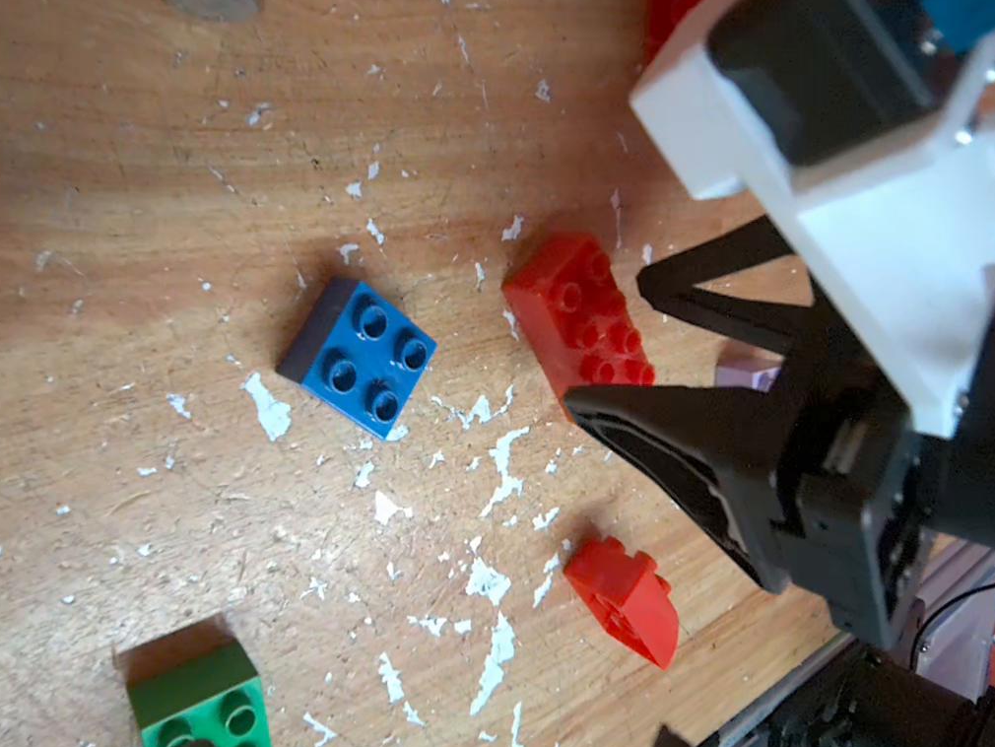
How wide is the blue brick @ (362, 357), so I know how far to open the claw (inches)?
The blue brick @ (362, 357): about 1.4 inches.

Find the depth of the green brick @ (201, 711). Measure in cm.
Roughly 17.5 centimetres from the viewpoint.

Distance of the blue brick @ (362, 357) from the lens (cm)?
I'd estimate 18.3 centimetres.

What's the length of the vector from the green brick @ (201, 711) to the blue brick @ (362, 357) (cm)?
Straight line: 9.7 centimetres.

